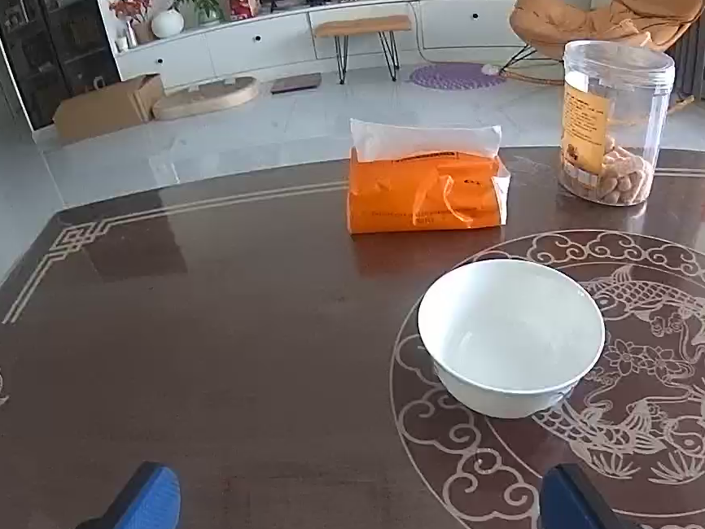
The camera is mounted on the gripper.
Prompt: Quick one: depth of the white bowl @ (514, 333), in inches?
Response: The white bowl @ (514, 333) appears at a camera distance of 12.7in.

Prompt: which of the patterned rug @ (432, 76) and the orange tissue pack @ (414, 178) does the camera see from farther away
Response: Of the pair the patterned rug @ (432, 76) and the orange tissue pack @ (414, 178), the one farther out is the patterned rug.

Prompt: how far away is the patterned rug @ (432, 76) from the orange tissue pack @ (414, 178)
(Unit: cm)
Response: The actual distance between the orange tissue pack @ (414, 178) and the patterned rug @ (432, 76) is close to 222.2cm.

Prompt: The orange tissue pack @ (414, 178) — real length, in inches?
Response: Taking its longest dimension, the orange tissue pack @ (414, 178) measures about 5.7in.

